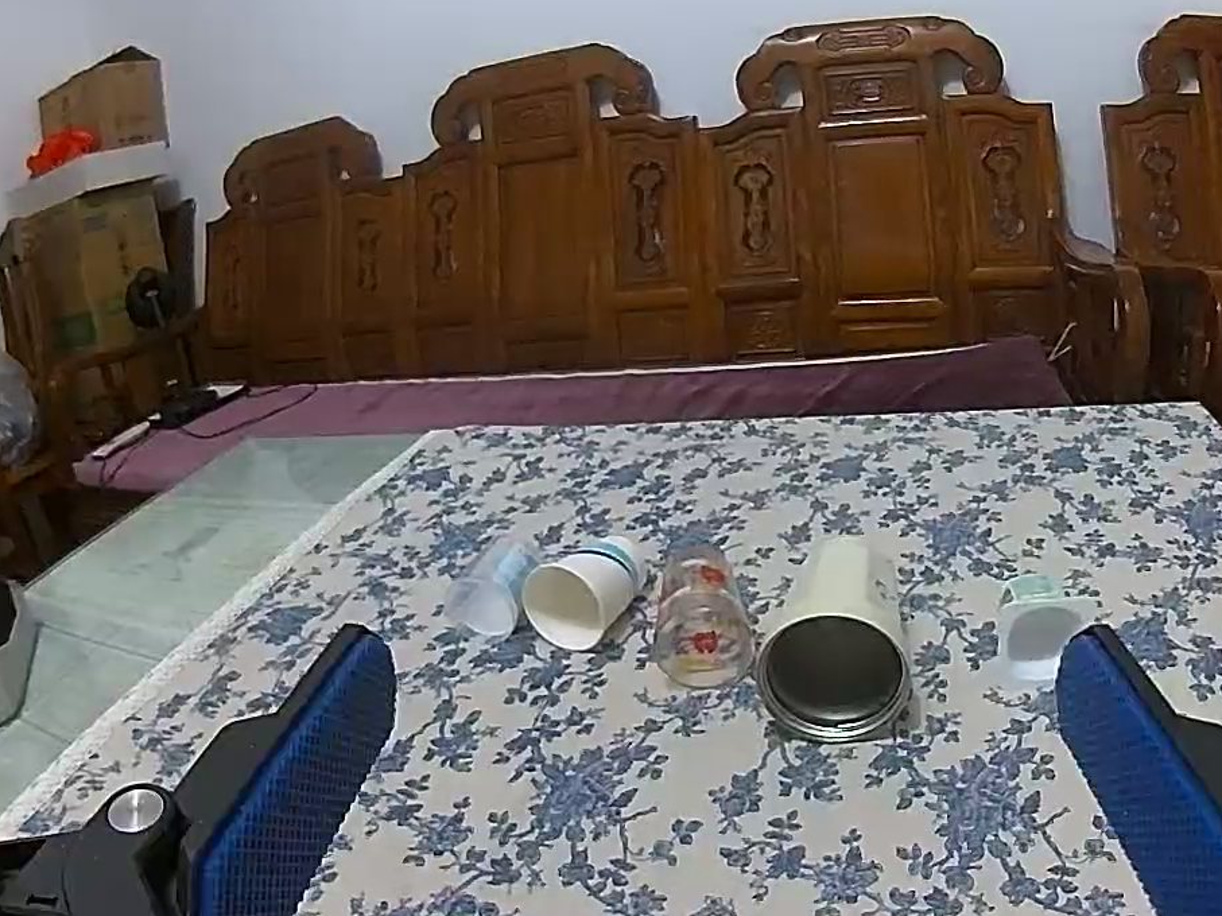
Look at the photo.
the white paper cup at (577, 596) est. width: 2.4 in
the white paper cup at (577, 596) maximum length: 3.9 in
depth of the white paper cup at (577, 596): 23.1 in
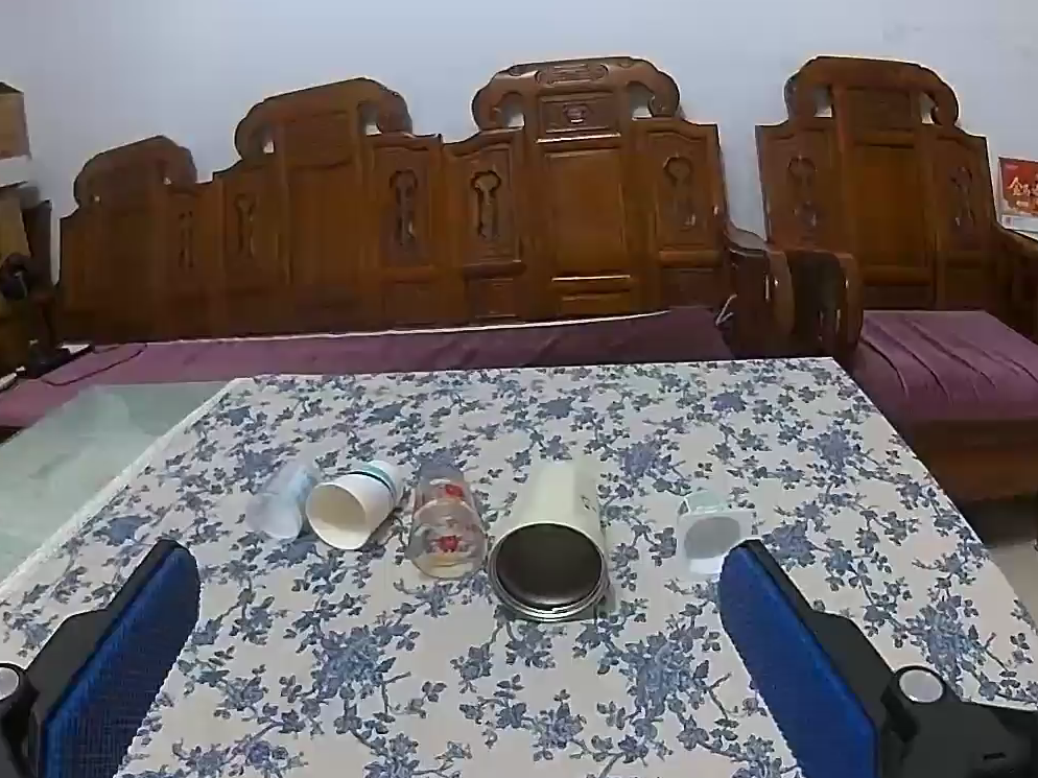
depth of the white paper cup at (349, 507): 23.1 in
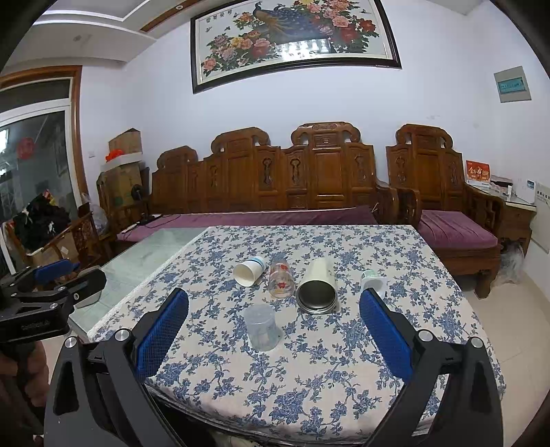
depth of the white paper cup at (247, 272): 22.2 in
